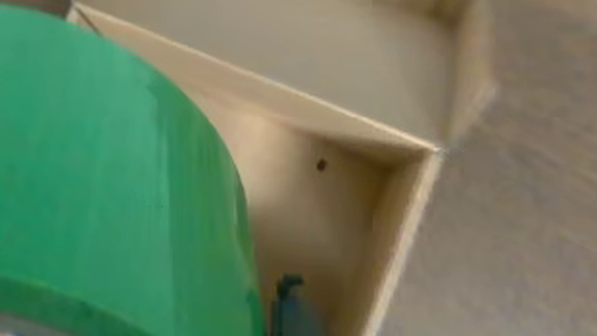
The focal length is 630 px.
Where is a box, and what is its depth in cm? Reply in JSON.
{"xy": [311, 18], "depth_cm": 36.2}
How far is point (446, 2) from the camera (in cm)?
39.7
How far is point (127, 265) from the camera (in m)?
0.060
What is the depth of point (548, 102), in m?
0.390
